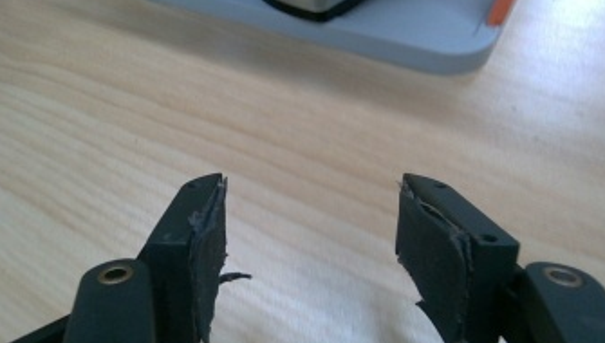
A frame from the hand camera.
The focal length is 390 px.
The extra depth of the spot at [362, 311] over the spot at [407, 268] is 31 mm.
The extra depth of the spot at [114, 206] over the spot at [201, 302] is 87 mm.
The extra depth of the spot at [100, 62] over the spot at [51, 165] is 49 mm.
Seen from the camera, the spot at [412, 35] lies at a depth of 202 mm.
